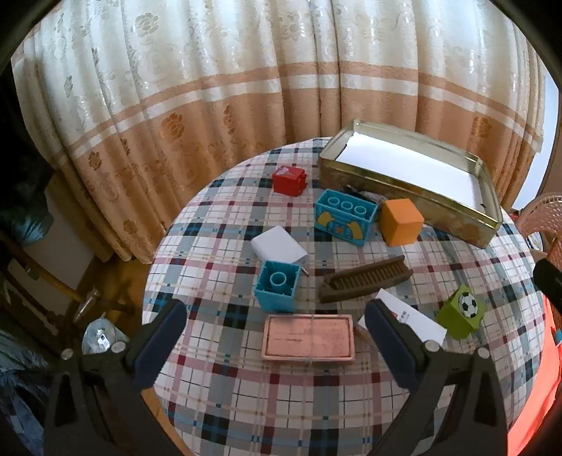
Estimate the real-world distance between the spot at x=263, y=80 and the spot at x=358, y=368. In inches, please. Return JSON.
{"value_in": 20.9}
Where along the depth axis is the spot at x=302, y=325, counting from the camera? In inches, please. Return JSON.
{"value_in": 6.5}
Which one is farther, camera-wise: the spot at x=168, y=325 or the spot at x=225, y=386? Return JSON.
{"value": "spot at x=225, y=386"}
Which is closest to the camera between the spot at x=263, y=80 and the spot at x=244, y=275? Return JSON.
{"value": "spot at x=244, y=275"}
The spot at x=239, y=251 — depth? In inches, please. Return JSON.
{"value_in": 9.6}
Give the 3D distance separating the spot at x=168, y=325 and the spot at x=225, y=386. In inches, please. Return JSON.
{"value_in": 3.9}
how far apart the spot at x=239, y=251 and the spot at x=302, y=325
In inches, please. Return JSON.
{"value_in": 4.6}
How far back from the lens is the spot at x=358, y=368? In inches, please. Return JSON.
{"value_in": 5.6}
